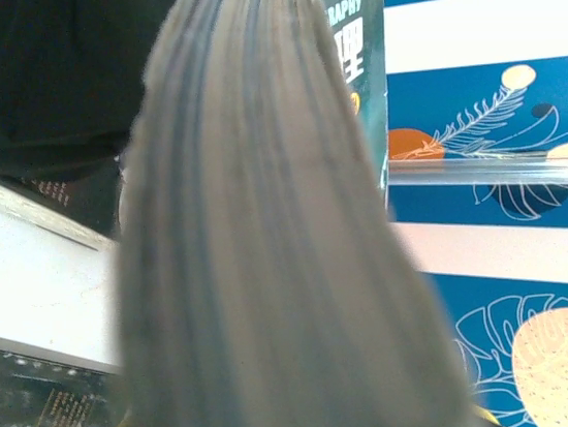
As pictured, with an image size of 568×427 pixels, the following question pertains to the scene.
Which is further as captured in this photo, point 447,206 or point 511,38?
point 447,206

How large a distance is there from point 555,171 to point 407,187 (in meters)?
0.29

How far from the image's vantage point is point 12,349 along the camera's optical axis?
0.34 metres

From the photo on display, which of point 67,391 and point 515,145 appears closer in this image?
point 67,391

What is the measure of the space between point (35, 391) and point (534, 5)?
2.432 feet

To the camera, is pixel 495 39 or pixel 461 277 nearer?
pixel 495 39

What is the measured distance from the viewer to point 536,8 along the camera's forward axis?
554 millimetres

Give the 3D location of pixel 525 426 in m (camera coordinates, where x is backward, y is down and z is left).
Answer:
(-0.626, 0.341, -0.387)

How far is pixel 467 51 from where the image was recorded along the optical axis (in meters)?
0.64

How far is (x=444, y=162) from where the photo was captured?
884 mm

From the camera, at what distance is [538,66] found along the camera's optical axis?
0.63 meters

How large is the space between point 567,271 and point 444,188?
286 millimetres

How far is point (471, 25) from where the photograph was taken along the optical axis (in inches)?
23.54

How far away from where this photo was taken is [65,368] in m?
0.38

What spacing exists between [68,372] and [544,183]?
2.876ft

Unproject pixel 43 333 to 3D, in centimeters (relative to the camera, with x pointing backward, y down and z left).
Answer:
(-36.9, 10.8, 21.6)

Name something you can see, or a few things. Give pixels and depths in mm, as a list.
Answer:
- dark mass [50, 66]: 263 mm

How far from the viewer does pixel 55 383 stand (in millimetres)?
366
